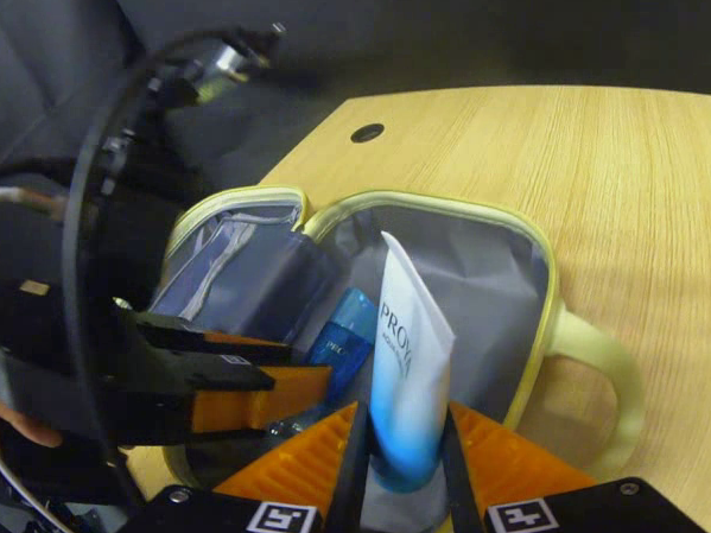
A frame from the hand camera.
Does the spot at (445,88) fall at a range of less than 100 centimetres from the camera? Yep
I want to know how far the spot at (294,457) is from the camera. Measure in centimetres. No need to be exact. Roughly 11 centimetres
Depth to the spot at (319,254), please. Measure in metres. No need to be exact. Roughly 0.32 metres
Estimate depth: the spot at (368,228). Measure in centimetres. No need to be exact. Roughly 34 centimetres
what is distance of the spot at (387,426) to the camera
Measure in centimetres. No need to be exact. Roughly 12 centimetres
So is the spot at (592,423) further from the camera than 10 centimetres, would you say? Yep
